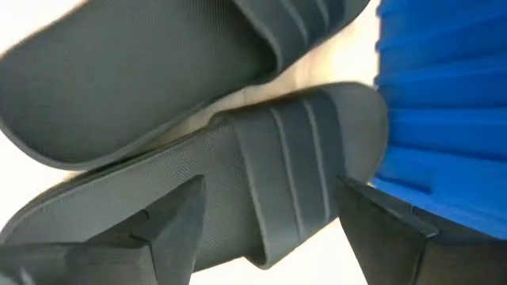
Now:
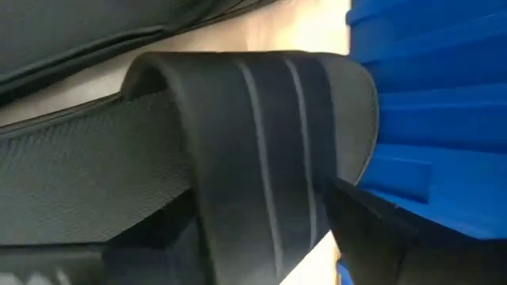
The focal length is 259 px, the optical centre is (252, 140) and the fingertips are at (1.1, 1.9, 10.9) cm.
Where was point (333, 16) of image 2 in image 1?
[366, 44]
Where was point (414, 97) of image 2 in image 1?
[423, 113]
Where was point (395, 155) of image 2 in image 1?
[410, 157]
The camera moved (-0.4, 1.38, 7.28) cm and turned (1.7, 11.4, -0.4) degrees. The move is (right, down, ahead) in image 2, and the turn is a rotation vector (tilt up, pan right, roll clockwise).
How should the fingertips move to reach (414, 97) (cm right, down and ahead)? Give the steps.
In image 1: (423, 113)
Lens distortion: small
Corrected for the turn = (423, 113) rotated by (-1.7, -11.4, 0.4) degrees = (357, 124)
Shift in x = 357 - 414 = -57 px
Pixels from centre = 357 - 252 = 105 px
Depth = (focal length * move right - pixels from centre * move ahead) / shift = (259 * (-0.4) - 105 * 7.28) / (-57) = (-103.6 - 764.4) / (-57) = -868 / (-57) = 15.2 cm
Right of the camera ≈ 9.7 cm
Down from the camera ≈ -2.6 cm
Offset = (right, down, depth) - fingertips = (9.7, -2.6, 15.2) - (1.1, 1.9, 10.9) = (8.6, -4.5, 4.3) cm
Between the fingers? no
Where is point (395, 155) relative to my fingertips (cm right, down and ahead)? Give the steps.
In image 1: (410, 157)
Lens distortion: small
Corrected for the turn = (410, 157) rotated by (-1.7, -11.4, 0.4) degrees = (346, 164)
Shift in x = 346 - 395 = -49 px
Pixels from centre = 346 - 252 = 94 px
Depth = (focal length * move right - pixels from centre * move ahead) / shift = (259 * (-0.4) - 94 * 7.28) / (-49) = (-103.6 - 684.32) / (-49) = -787.92 / (-49) = 16.1 cm
Right of the camera = (x - centre x) * depth / focal length = (395 - 252) * 16.1 / 259 = 8.9 cm
Down from the camera = (y - centre y) * depth / focal length = (155 - 140) * 16.1 / 259 = 0.9 cm
Offset = (right, down, depth) - fingertips = (8.9, 0.9, 16.1) - (1.1, 1.9, 10.9) = (7.8, -1.0, 5.2) cm
Between the fingers? no
